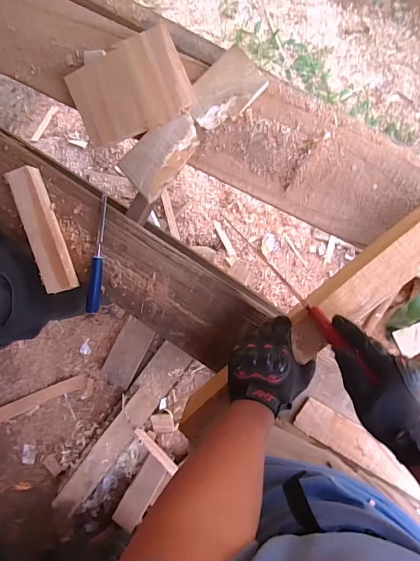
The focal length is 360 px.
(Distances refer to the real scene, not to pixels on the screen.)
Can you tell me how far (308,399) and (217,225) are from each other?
0.825m

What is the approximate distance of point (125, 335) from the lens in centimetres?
132.6

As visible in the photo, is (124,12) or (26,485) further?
(26,485)

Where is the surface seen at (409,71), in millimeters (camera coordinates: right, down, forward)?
(1028, -1079, 1851)

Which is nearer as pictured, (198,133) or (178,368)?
(198,133)

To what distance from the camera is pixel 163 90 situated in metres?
0.611

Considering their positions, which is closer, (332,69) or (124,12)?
(124,12)

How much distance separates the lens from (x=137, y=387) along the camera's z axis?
1.309m

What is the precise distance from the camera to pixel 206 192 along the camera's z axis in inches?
54.33

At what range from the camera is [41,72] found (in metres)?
0.669

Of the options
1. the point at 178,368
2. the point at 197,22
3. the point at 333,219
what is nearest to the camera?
the point at 333,219

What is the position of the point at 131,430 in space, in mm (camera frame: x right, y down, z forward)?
(-288, 548, 1310)

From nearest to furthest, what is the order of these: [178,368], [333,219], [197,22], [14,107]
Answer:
[333,219]
[178,368]
[14,107]
[197,22]

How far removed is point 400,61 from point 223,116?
1763mm

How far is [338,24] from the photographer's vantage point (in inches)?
72.39

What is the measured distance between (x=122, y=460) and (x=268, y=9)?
2197mm

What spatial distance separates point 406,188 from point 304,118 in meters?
0.216

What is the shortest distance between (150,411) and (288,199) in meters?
0.972

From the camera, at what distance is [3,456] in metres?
1.455

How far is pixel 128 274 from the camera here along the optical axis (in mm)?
690

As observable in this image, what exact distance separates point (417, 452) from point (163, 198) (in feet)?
3.591

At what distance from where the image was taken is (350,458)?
0.649 m

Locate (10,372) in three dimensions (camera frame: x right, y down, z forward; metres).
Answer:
(-0.804, 0.368, 1.443)
